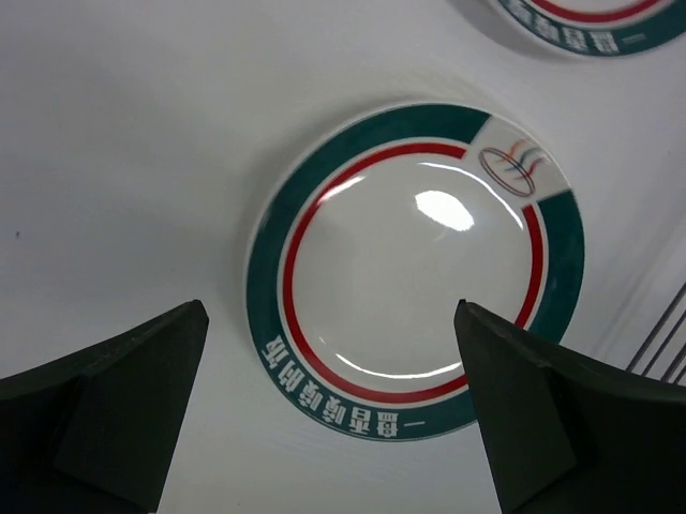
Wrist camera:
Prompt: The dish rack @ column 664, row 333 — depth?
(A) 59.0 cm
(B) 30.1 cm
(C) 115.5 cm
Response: (B)

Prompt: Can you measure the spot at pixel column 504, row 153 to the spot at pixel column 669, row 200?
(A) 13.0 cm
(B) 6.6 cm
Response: (A)

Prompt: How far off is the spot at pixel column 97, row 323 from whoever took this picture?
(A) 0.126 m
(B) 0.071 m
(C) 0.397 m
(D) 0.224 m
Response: (D)

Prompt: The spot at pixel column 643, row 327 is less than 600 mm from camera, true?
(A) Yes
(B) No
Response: (A)

